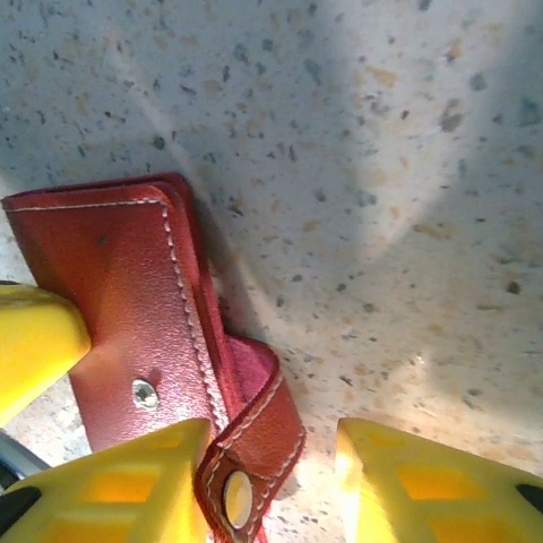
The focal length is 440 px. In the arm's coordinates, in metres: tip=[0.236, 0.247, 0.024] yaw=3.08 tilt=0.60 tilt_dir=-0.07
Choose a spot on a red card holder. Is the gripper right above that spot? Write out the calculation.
Red card holder: pixel (113, 246)
Where the gripper would land: (274, 440)
Gap right in the picture: about -0.043 m
Gap up in the picture: about 0.035 m
Picture right, in the arm's axes = (cos(yaw), sin(yaw)) = (cos(3.08), sin(3.08)) = (-0.998, 0.062)
Picture up, in the arm's axes = (-sin(yaw), cos(yaw)) = (-0.062, -0.998)
Move = gap right * picture right + gap up * picture up = -0.043 * (-0.998, 0.062) + 0.035 * (-0.062, -0.998) = (0.041, -0.038) m
New position = tip + move = (0.236, 0.247) + (0.041, -0.038) = (0.277, 0.209) m
Length of the move = sqrt(0.041^2 + (-0.038)^2) = 0.056 m
Lined up (within 0.02 m)? 0.056 >= 0.02, so no
